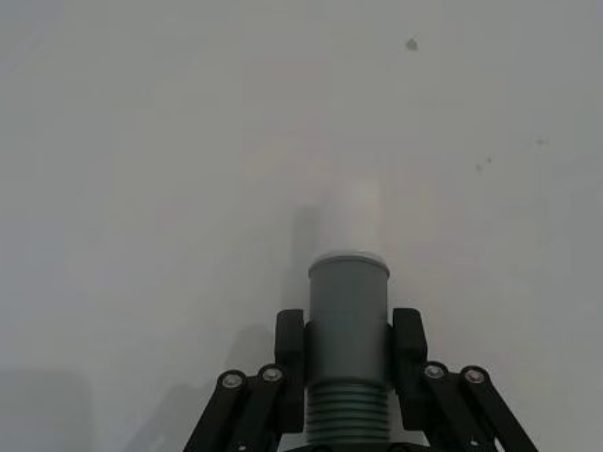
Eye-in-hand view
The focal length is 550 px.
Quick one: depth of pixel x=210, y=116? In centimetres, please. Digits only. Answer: 24.0
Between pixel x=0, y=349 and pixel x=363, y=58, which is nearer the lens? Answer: pixel x=0, y=349
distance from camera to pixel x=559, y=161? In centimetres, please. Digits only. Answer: 20.5
